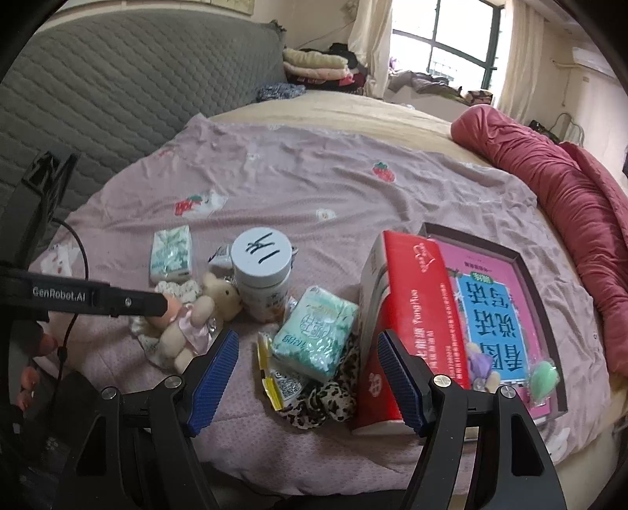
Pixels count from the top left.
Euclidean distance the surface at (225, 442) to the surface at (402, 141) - 35.8 in
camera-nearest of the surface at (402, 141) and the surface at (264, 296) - the surface at (264, 296)
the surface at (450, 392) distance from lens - 2.6 in
